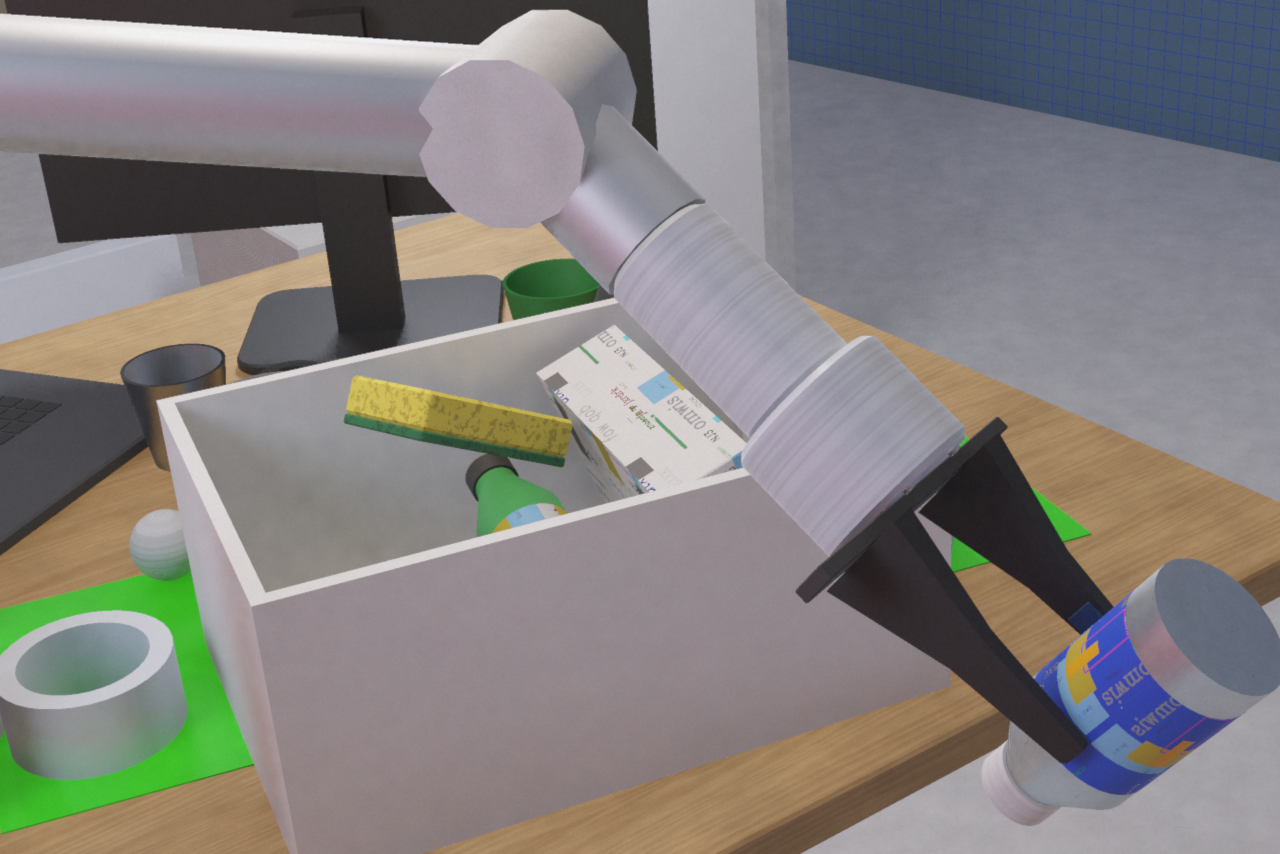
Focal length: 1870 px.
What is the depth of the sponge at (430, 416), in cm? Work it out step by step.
Actual size ≈ 12.9 cm
Edge pixels: (348, 399), (567, 445)
Size in pixels = sqrt((567 - 348)^2 + (445 - 399)^2) = 224 px
Depth = focal length * actual size / size in pixels = 1870 * 12.9 / 224 = 107.7 cm
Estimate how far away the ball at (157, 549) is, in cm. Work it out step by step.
Actual size ≈ 4.5 cm
Edge pixels: (150, 513), (164, 580)
Size in pixels = sqrt((164 - 150)^2 + (580 - 513)^2) = 68 px
Depth = focal length * actual size / size in pixels = 1870 * 4.5 / 68 = 123.8 cm
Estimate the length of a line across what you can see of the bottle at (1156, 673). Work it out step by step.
Actual size ≈ 12.0 cm
Edge pixels: (990, 799), (1255, 600)
Size in pixels = sqrt((1255 - 990)^2 + (799 - 600)^2) = 331 px
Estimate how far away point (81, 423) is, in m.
1.454
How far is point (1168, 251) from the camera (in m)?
4.070
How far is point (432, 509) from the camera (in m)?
1.186
